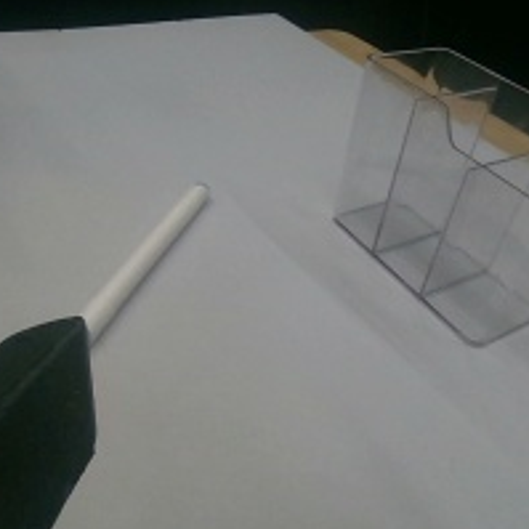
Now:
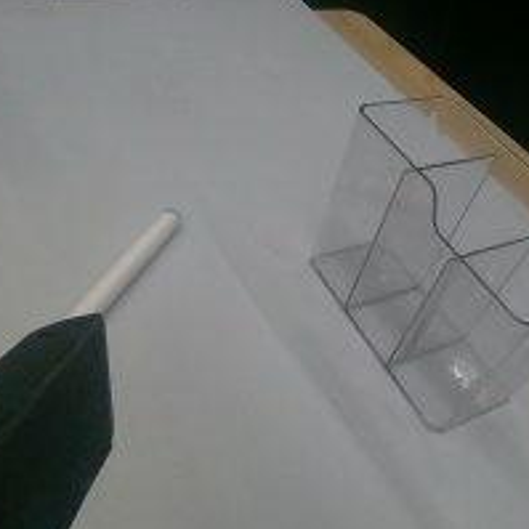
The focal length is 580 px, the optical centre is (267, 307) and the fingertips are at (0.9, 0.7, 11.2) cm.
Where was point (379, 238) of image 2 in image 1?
[392, 195]
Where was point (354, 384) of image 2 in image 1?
[392, 312]
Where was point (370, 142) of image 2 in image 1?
[379, 91]
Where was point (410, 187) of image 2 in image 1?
[424, 114]
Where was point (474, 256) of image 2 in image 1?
[493, 165]
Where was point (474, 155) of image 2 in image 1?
[477, 92]
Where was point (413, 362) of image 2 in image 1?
[444, 292]
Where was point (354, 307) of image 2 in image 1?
[381, 251]
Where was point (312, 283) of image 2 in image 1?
[338, 236]
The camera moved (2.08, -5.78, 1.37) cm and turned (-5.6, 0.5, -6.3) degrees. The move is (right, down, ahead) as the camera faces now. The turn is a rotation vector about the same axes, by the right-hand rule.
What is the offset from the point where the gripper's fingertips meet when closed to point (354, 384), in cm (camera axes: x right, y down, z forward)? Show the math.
Match in image 1: (392, 312)
Lens distortion: small
Corrected for the turn = (392, 312) rotated by (5.6, -0.5, 6.3) degrees = (389, 269)
Shift in y = 269 - 384 = -115 px
Pixels from centre = 269 - 307 = -38 px
Depth = (focal length * move down - pixels from centre * move ahead) / shift = (580 * (-5.78) - (-38) * 1.37) / (-115) = (-3352.4 - (-52.06)) / (-115) = -3300.34 / (-115) = 28.7 cm
Right of the camera = (x - centre x) * depth / focal length = (354 - 267) * 28.7 / 580 = 4.3 cm
Down from the camera = (y - centre y) * depth / focal length = (384 - 307) * 28.7 / 580 = 3.8 cm
From the fingertips = (right, down, depth) - fingertips = (4.3, 3.8, 28.7) - (0.9, 0.7, 11.2) = (3.4, 3.1, 17.5) cm
Would closing now pinch that exact spot? no
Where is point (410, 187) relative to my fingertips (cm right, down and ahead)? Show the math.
Match in image 1: (424, 114)
Lens distortion: small
Corrected for the turn = (424, 114) rotated by (5.6, -0.5, 6.3) degrees = (448, 69)
Shift in y = 69 - 187 = -118 px
Pixels from centre = 69 - 307 = -238 px
Depth = (focal length * move down - pixels from centre * move ahead) / shift = (580 * (-5.78) - (-238) * 1.37) / (-118) = (-3352.4 - (-326.06)) / (-118) = -3026.34 / (-118) = 25.6 cm
Right of the camera = (x - centre x) * depth / focal length = (410 - 267) * 25.6 / 580 = 6.3 cm
Down from the camera = (y - centre y) * depth / focal length = (187 - 307) * 25.6 / 580 = -5.3 cm
From the fingertips = (right, down, depth) - fingertips = (6.3, -5.3, 25.6) - (0.9, 0.7, 11.2) = (5.4, -6.0, 14.4) cm
Would closing now pinch that exact spot? no
